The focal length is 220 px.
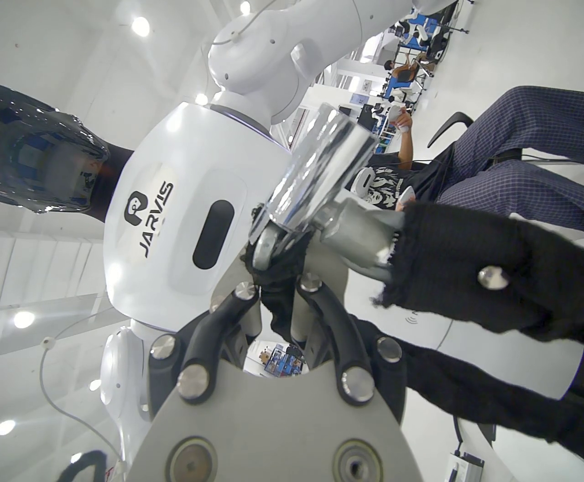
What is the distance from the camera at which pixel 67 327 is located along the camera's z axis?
3333 millimetres

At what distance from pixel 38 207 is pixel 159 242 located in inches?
10.10

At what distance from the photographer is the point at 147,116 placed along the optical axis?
10.909 ft

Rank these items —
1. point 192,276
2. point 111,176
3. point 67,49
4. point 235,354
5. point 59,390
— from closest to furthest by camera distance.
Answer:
point 235,354, point 192,276, point 111,176, point 67,49, point 59,390

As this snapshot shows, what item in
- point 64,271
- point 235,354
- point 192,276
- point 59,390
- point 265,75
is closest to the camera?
point 235,354

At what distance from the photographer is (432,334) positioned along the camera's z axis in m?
0.22

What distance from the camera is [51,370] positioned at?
10.592 feet

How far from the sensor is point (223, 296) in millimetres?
89

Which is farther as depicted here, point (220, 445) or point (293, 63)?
point (293, 63)

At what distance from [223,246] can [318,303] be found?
16.0 centimetres

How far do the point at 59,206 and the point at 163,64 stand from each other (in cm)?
410.3

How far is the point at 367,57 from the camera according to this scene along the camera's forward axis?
472.2 centimetres

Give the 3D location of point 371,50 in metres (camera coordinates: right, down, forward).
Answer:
(2.056, -4.165, 4.652)

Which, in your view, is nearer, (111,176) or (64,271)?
(111,176)

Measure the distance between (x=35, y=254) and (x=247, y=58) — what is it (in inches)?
144.88

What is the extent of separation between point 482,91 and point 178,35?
405.2 centimetres

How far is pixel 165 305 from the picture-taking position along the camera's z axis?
21.5 centimetres

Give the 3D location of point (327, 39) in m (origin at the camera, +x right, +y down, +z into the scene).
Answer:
(0.063, -0.262, 0.278)

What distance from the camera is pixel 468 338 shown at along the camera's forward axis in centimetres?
21.7

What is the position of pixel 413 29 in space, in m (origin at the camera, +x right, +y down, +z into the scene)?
(2.456, -3.783, 3.644)

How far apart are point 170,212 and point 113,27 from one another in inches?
159.64

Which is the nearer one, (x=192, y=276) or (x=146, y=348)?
(x=192, y=276)

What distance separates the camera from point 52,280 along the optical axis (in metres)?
2.81
